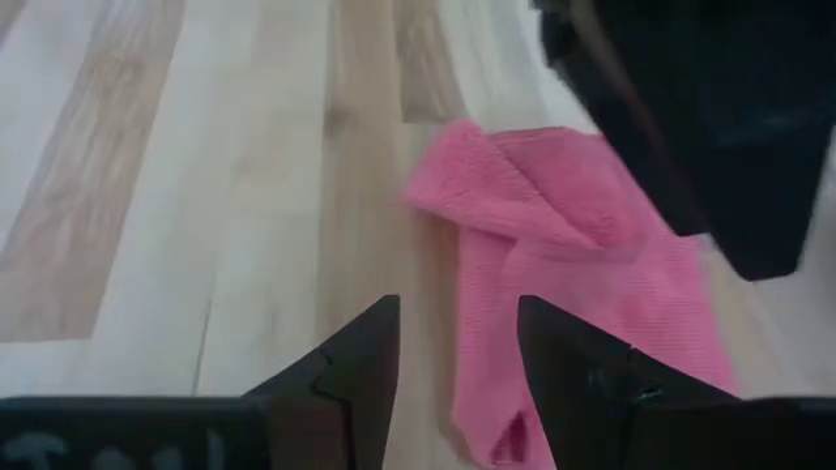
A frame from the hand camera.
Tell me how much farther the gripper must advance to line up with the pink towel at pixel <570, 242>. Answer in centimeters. The pink towel at pixel <570, 242>: 7.7 centimeters.
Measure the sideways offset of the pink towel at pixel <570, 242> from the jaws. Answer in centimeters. Around 5.5 centimeters right.
